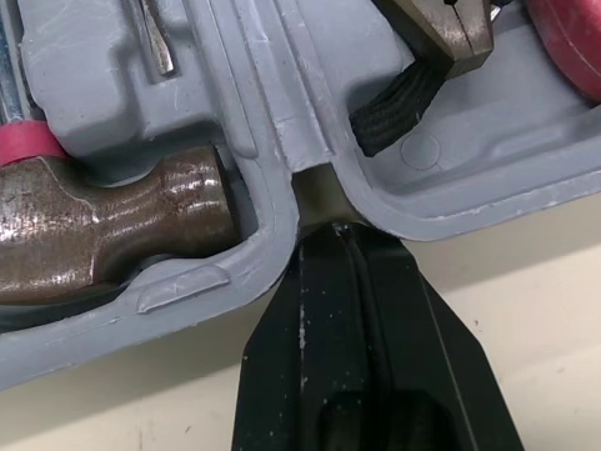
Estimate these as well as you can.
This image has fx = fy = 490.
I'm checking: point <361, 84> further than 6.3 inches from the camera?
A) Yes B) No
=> B)
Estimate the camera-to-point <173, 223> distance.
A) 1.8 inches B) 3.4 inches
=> B)
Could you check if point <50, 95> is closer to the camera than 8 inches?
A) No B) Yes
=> B)
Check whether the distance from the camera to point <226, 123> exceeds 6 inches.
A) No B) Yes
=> A)
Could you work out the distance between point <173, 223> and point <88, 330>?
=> 0.9 inches.
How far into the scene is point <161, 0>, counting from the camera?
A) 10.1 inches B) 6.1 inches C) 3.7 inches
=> C)
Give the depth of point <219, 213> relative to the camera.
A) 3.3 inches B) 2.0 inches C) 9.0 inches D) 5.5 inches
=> A)
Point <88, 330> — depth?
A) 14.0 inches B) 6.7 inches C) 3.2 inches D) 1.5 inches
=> C)
